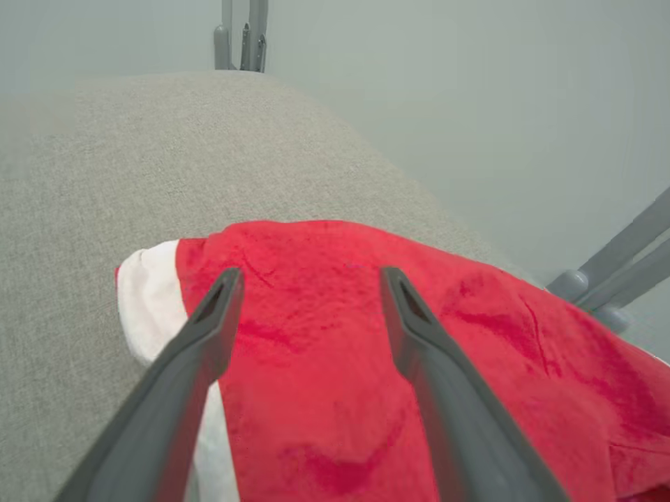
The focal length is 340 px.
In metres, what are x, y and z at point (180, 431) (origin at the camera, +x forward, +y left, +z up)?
(0.061, 0.029, -0.034)

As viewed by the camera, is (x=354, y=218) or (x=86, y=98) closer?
(x=354, y=218)

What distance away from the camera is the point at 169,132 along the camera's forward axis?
32.6cm

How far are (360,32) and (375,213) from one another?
1.959ft

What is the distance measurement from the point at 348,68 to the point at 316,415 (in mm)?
805

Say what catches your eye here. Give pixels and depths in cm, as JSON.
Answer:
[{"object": "garment", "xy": [325, 363], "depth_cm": 16.5}]

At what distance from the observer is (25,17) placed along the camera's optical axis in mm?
617

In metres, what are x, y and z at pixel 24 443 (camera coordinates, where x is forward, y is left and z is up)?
(0.143, 0.147, -0.092)

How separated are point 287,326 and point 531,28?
56.7cm

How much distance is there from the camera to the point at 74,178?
0.256 m

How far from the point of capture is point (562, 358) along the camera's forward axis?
0.631ft

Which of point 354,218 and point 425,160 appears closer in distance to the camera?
point 354,218

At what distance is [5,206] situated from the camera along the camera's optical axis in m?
0.227

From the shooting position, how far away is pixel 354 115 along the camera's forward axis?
2.673 ft

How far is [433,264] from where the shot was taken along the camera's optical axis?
19.5cm

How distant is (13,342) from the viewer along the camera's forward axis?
169 millimetres

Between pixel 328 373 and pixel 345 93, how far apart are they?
786 millimetres

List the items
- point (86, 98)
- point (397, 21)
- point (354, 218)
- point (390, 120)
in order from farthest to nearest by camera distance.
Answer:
point (390, 120) > point (397, 21) > point (86, 98) > point (354, 218)
